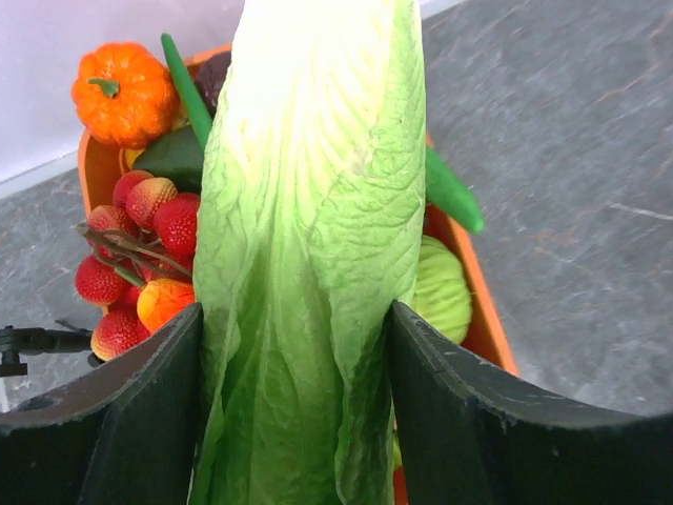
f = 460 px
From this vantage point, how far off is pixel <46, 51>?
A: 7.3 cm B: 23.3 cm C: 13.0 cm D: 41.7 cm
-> D
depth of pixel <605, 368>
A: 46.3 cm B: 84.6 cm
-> A
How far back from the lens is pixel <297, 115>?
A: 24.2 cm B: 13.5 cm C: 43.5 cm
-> B
